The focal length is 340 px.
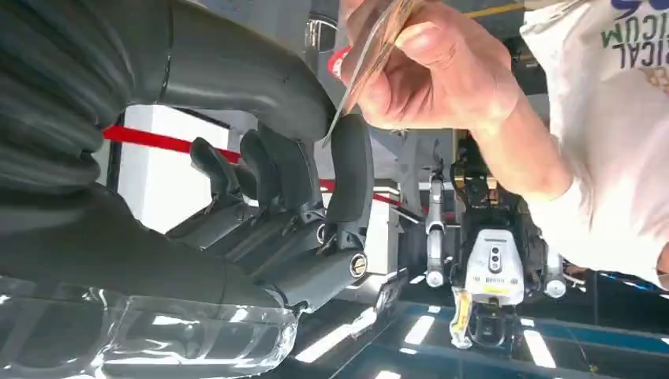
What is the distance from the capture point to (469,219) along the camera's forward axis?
6.015 feet

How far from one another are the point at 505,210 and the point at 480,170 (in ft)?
0.812

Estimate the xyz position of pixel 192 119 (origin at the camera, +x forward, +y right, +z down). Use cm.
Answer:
(275.0, -115.1, -58.7)

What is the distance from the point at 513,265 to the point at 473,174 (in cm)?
51.7

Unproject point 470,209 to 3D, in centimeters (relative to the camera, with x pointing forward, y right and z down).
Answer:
(186.5, 74.0, 9.5)

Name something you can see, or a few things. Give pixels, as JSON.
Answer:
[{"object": "card", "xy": [371, 59]}]

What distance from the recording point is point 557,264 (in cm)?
173.5

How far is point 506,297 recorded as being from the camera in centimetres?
162.8

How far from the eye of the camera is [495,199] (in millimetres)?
1826

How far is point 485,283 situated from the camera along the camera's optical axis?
1.642 m

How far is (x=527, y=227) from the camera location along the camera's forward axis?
69.62 inches

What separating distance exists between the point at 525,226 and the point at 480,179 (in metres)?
0.328

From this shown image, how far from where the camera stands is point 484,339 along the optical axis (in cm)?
176.2

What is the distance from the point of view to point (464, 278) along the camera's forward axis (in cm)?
169.5
